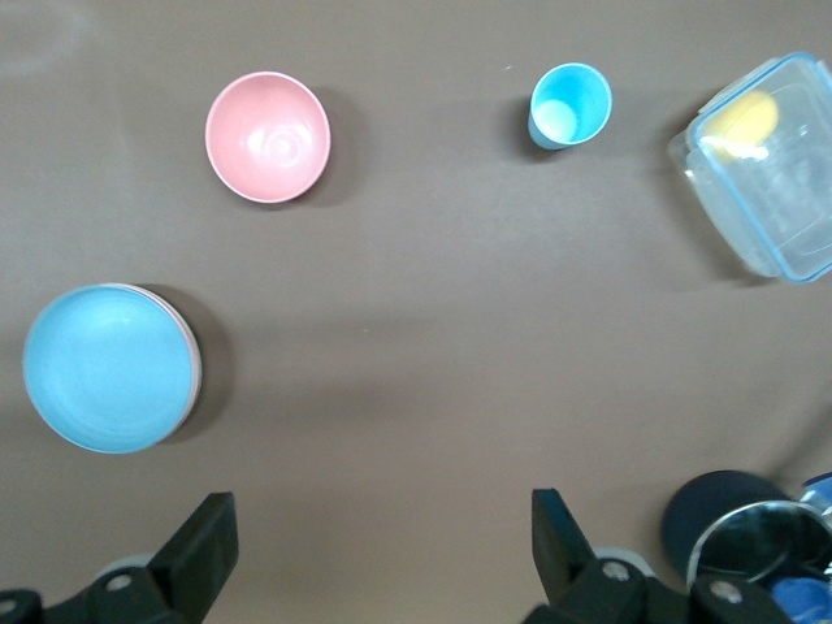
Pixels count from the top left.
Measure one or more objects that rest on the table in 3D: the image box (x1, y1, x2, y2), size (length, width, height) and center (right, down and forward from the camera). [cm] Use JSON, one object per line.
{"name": "blue cup", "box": [528, 62, 612, 150], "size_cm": [9.4, 8.0, 4.8], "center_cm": [16.5, -21.7, 54.2]}
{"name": "pink bowl", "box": [205, 72, 330, 203], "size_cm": [13.6, 13.3, 3.0], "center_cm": [-16.6, -19.6, 57.1]}

